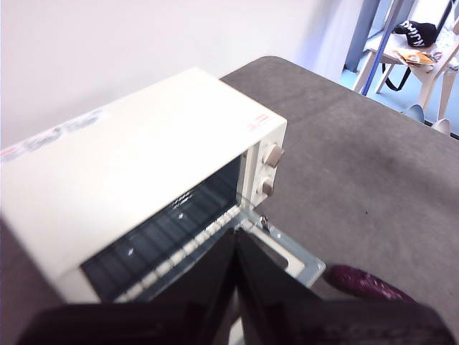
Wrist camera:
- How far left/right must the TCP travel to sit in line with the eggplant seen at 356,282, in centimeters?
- Looks like 18.4 cm to the right.
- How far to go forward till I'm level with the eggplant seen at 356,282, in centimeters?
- The eggplant seen at 356,282: 30.4 cm.
